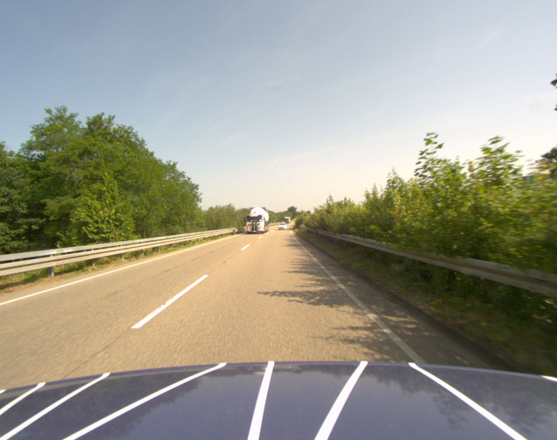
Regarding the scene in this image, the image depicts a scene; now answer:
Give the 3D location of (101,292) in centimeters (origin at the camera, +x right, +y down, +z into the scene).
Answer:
(-462, 190, 700)

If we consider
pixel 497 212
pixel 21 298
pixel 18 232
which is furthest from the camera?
pixel 18 232

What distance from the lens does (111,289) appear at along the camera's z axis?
24.0 feet

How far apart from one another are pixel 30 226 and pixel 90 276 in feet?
68.8

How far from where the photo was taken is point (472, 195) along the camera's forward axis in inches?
185

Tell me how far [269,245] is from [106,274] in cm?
1125

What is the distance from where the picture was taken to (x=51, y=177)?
2534cm

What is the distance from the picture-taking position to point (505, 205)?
4316 mm

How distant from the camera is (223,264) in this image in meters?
11.1

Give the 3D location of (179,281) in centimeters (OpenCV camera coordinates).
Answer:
(-296, 184, 805)

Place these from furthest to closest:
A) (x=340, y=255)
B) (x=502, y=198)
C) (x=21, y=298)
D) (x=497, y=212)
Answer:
(x=340, y=255)
(x=21, y=298)
(x=502, y=198)
(x=497, y=212)

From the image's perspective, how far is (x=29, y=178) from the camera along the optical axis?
24.9 meters

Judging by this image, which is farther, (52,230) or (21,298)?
(52,230)

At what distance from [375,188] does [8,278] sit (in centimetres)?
1133

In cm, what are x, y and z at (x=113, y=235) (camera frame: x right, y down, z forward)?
(-914, 88, 1489)

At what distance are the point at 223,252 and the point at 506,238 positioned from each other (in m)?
13.7

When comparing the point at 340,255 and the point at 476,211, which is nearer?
the point at 476,211

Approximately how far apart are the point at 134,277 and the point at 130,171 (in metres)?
22.6

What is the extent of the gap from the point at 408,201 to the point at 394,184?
1147 mm

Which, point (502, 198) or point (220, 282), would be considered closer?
point (502, 198)

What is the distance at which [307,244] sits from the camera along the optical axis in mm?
20455

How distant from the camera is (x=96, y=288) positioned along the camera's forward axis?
7.58 m

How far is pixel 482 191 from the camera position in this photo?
4.29m
